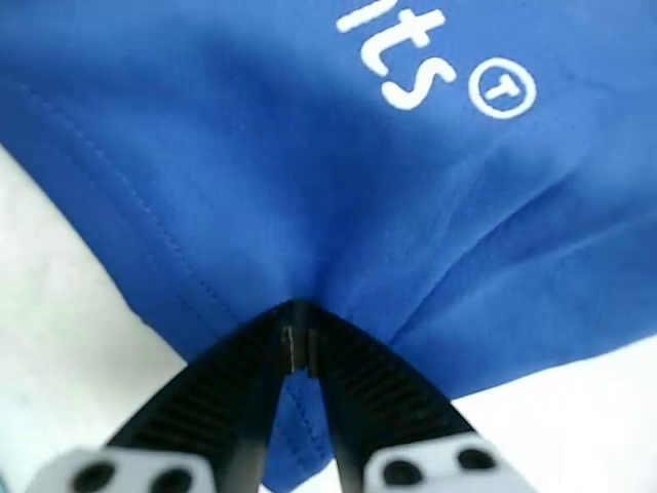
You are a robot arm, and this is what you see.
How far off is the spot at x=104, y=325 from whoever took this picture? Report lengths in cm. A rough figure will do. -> About 12 cm
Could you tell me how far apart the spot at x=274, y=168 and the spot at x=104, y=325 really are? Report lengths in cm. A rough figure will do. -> About 6 cm
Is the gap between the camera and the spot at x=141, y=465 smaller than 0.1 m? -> Yes
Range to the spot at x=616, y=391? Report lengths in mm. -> About 124 mm
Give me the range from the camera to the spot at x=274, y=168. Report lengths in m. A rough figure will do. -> About 0.12 m
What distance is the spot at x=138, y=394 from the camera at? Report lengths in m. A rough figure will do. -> About 0.13 m
